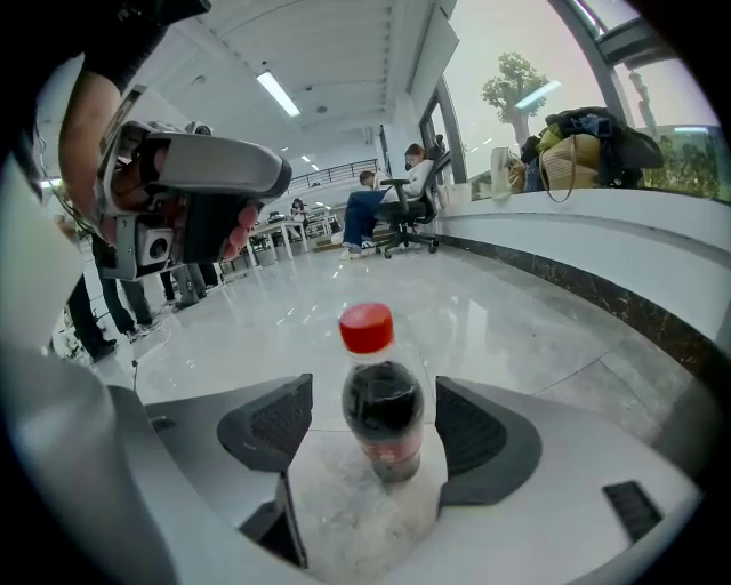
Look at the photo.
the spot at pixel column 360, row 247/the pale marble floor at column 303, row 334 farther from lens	the spot at pixel column 360, row 247
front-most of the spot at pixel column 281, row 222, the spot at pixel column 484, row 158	the spot at pixel column 484, row 158
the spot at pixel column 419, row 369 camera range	0.3 m
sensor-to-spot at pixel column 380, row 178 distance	1.8 m
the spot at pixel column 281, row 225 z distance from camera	2.7 m
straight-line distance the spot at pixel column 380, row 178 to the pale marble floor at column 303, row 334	1.9 m
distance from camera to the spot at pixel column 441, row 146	1.2 m
